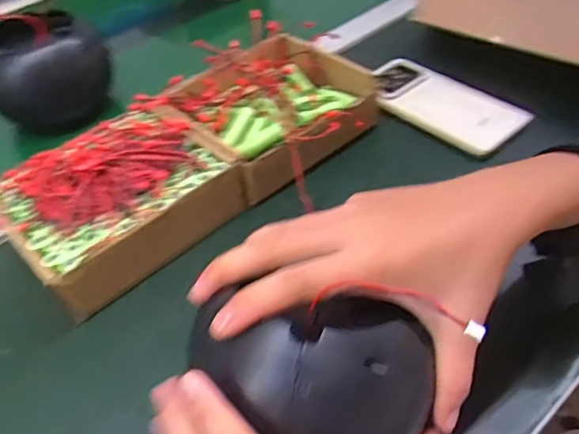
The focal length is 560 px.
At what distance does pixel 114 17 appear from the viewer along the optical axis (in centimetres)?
104.5

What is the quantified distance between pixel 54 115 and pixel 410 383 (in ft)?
1.589

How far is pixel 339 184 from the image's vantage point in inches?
20.62

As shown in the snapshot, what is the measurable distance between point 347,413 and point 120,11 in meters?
0.964

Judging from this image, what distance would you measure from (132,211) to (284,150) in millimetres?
132

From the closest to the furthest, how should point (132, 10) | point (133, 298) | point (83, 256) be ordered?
point (83, 256) → point (133, 298) → point (132, 10)

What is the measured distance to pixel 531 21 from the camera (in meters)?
0.660

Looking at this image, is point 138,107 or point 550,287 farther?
point 138,107

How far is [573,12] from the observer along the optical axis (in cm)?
63.2

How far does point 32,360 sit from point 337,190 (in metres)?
0.288

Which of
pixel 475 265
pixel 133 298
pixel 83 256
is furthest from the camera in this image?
pixel 133 298

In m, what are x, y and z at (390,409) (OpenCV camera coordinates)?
(0.049, 0.093, 0.274)

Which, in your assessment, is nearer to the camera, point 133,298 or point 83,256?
point 83,256

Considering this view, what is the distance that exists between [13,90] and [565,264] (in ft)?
1.748

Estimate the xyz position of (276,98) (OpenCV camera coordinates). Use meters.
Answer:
(-0.012, -0.110, 0.523)

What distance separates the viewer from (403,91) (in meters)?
0.578

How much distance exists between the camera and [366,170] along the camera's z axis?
1.731ft

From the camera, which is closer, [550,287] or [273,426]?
[273,426]

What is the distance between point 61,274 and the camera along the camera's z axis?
1.278 ft

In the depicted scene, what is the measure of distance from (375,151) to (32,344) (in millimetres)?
331

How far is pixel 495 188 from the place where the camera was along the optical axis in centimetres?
30.3

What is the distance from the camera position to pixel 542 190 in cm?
30.2

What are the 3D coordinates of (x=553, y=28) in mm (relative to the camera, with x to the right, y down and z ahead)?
(308, -219, 658)
